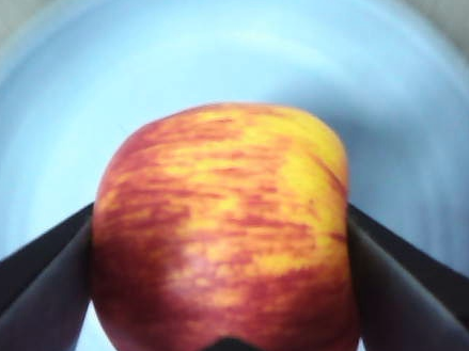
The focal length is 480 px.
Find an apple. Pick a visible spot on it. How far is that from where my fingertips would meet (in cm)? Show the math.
Where the fingertips would meet: at (222, 215), depth ≈ 13.4 cm
Apple: at (220, 227), depth ≈ 9.1 cm
Forward = object depth - fingertip depth = 9.1 - 13.4 = -4.3 cm
Right of the fingertips ≈ 0.0 cm
Down from the fingertips ≈ -0.6 cm
Total distance = √(forward² + right² + down²) = √((-4.3)² + 0.0² + (-0.6)²) = 4.3 cm
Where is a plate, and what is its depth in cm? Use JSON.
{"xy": [173, 32], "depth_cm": 20.1}
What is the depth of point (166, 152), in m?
0.10
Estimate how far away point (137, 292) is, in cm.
9.2
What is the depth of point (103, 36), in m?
0.20
